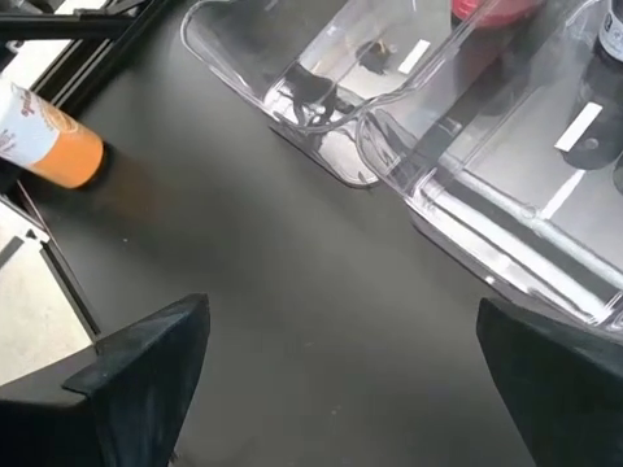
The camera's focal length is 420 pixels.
the surface at [131, 361] distance from the surface at [57, 356] ... 40.1 cm
estimated depth of the surface at [57, 356] ... 39.3 cm
the surface at [131, 361] depth value ... 6.8 cm
point-to-point distance the surface at [332, 87]–the surface at [169, 61] ... 20.9 cm
the surface at [436, 424] distance from viewpoint ... 26.7 cm
